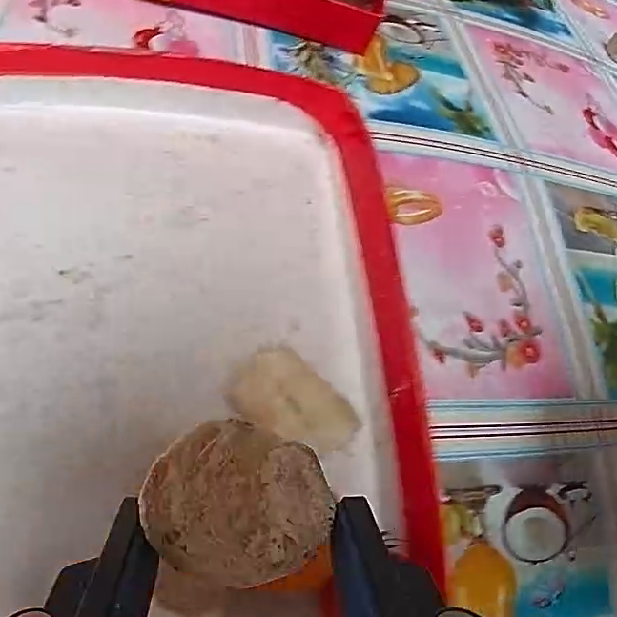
Prompt: In which direction, right or left, would the red-rimmed white tray at pixel (43, 270) travel across the frame if it were brought toward the middle?
Response: right

Prompt: At a constant speed, which of the brown rough chunk at pixel (236, 503) or the pale chunk at pixel (293, 399) would the camera reach sooner if heading straight for it?
Response: the brown rough chunk

